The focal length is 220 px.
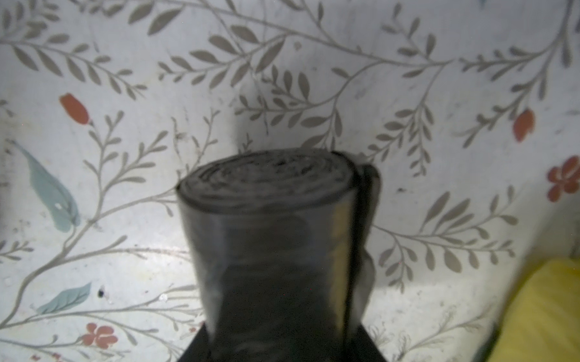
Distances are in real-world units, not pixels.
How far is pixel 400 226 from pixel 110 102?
4.54 inches

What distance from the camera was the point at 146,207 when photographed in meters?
0.082

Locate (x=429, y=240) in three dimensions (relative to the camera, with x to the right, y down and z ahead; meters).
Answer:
(0.059, 0.023, 0.094)

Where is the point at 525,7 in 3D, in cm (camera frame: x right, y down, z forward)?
(7.4, -5.1, 6.9)

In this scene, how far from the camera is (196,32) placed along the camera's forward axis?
0.215 ft

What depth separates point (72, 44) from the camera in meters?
0.065

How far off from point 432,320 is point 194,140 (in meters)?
0.132

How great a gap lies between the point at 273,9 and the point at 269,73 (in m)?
0.017

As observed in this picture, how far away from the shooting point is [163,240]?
87 millimetres

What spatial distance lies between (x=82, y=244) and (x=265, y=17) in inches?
4.16

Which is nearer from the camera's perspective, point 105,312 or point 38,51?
point 38,51

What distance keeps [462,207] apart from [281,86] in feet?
0.278

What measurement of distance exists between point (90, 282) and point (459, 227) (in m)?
0.158

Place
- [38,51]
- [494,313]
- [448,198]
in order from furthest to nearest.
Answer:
[494,313]
[448,198]
[38,51]

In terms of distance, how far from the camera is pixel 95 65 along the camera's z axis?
67 mm

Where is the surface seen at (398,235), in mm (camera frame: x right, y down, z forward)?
(45, 21, 92)

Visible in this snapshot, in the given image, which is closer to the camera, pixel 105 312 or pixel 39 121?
pixel 39 121

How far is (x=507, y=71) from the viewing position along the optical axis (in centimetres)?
7.5

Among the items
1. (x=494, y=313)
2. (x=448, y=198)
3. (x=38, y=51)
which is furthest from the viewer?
(x=494, y=313)

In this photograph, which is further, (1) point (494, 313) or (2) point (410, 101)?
(1) point (494, 313)

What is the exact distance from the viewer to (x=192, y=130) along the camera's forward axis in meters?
0.075

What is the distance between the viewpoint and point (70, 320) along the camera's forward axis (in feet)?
0.318

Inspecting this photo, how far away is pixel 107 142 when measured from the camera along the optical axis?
0.074 meters
